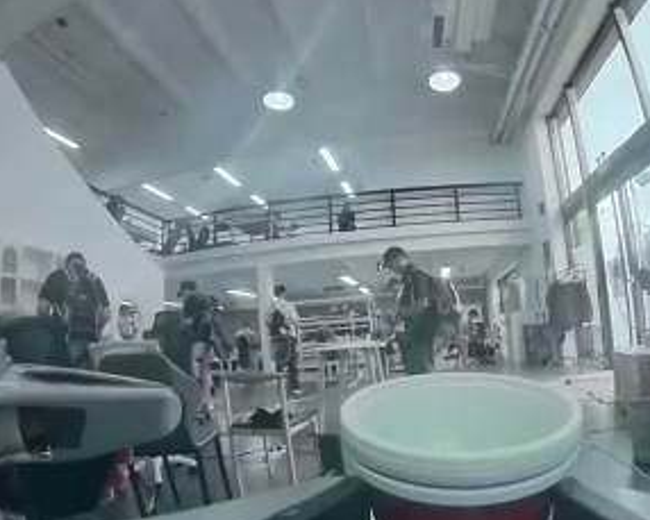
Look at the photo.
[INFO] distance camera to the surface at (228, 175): 777 cm.
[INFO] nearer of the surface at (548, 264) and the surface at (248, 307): The surface at (548, 264).
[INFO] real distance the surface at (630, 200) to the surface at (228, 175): 734 cm.
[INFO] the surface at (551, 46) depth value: 369 cm.
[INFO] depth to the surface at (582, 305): 355 cm.
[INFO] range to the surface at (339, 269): 686 cm.
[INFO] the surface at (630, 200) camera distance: 272 cm.
